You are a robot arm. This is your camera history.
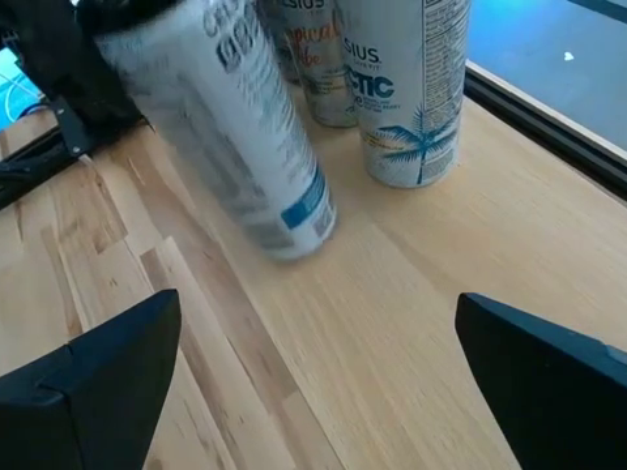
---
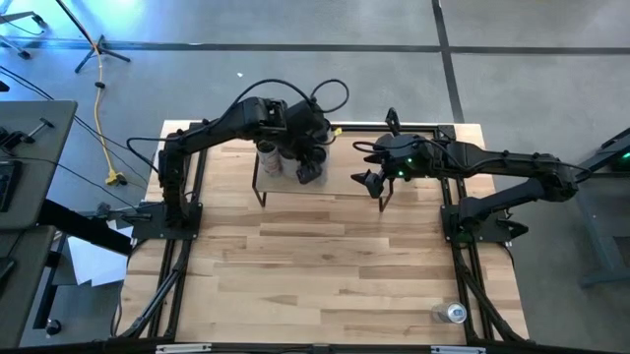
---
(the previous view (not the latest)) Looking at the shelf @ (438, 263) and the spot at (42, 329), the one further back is the spot at (42, 329).
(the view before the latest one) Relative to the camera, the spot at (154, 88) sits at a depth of 14cm.
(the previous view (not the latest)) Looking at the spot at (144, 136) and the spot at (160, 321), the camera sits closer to the spot at (160, 321).
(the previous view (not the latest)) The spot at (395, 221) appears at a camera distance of 26cm.
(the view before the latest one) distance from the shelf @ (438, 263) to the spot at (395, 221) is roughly 4cm
